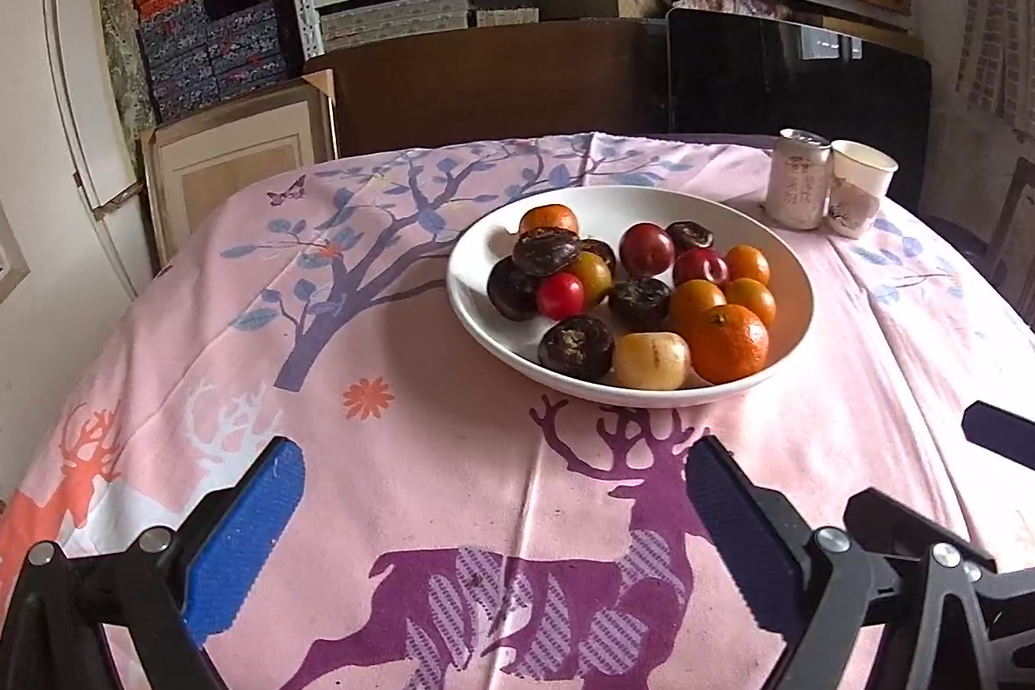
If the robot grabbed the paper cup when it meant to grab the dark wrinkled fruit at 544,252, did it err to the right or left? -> right
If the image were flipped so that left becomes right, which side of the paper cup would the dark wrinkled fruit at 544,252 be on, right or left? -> right
